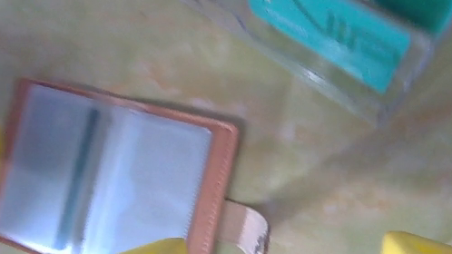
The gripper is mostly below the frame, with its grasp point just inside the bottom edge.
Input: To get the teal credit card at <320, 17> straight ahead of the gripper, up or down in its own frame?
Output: Up.
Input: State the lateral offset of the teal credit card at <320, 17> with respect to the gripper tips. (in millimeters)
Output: 17 mm to the right.
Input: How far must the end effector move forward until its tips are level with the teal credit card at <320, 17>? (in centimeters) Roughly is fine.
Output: 9 cm.
